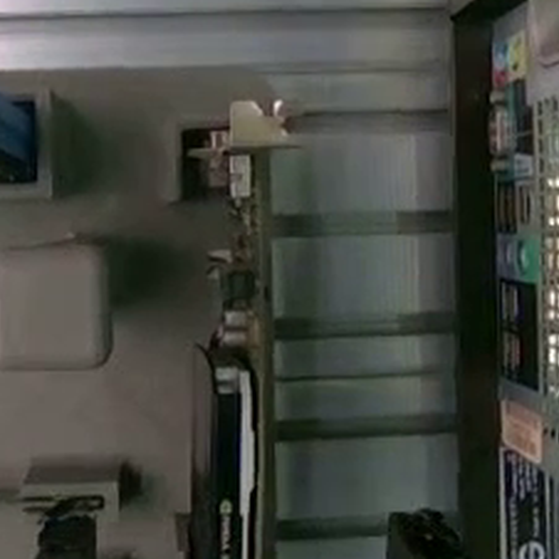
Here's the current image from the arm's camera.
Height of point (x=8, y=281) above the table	0.15m.
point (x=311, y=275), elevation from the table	0.00m.
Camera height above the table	0.38m.
